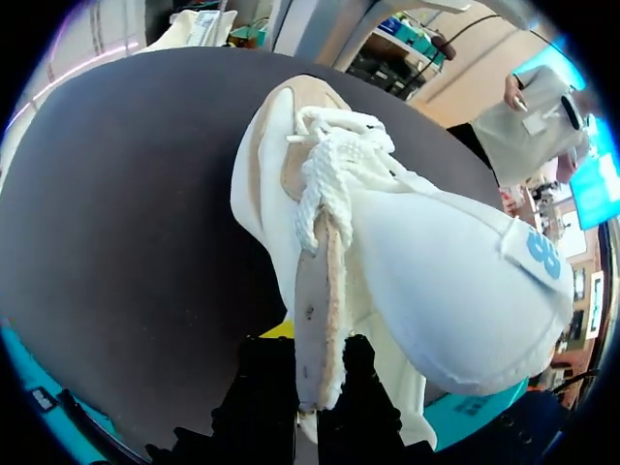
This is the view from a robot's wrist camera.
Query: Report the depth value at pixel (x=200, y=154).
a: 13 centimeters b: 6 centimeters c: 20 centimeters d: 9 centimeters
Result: c: 20 centimeters
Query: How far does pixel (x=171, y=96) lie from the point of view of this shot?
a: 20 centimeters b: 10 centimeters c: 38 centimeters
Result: a: 20 centimeters
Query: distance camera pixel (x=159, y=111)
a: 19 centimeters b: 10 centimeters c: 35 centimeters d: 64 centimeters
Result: a: 19 centimeters
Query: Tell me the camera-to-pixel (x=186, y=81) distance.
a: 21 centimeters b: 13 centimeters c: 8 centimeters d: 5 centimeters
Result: a: 21 centimeters
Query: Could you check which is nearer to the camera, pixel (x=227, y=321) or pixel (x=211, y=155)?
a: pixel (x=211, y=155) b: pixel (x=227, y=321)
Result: b: pixel (x=227, y=321)
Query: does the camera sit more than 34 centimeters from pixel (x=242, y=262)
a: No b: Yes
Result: a: No
